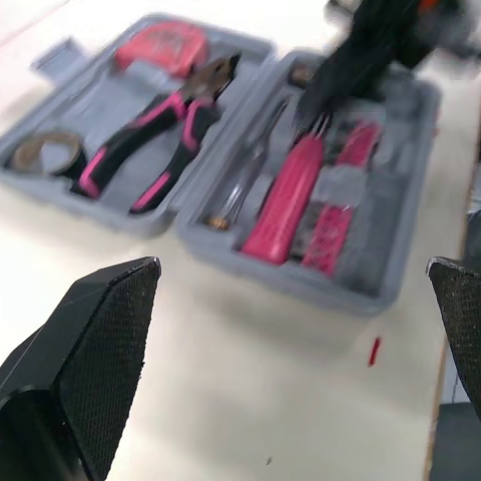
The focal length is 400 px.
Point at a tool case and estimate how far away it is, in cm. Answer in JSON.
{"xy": [95, 97], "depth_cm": 27.9}
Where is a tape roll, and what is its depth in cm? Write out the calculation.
Location: (53, 154)
Edge pixels: (17, 149), (85, 157)
Span in pixels = √((85 - 17)² + (157 - 149)²) = 68 px
True span ≈ 4.2 cm
Distance = focal length · true span / span in pixels = 400 · 4.2 / 68 = 24.7 cm
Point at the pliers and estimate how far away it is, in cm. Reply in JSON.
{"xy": [189, 104], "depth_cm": 27.2}
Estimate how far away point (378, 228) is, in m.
0.229
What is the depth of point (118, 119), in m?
0.264
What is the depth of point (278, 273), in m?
0.191
